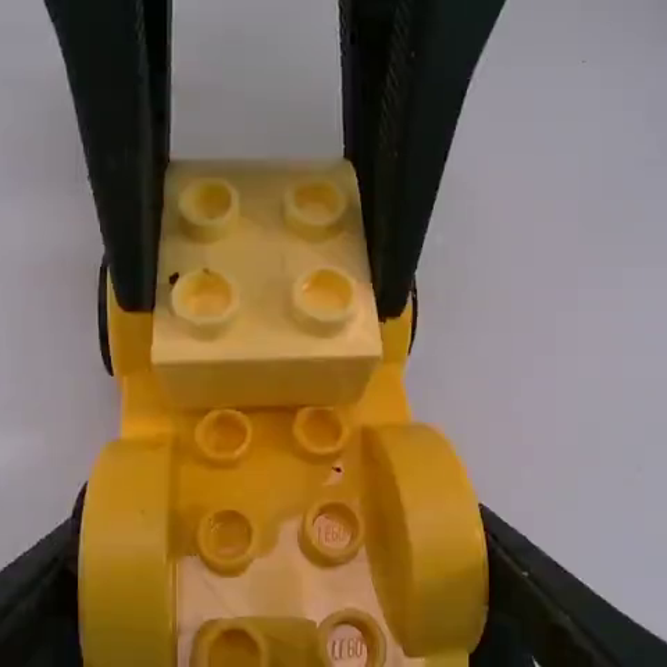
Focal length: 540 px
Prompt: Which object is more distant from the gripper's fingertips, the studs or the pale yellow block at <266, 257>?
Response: pale yellow block

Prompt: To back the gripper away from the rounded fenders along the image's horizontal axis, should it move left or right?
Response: left

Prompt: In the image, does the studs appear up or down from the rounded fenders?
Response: up

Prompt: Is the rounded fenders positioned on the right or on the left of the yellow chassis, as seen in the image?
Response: right

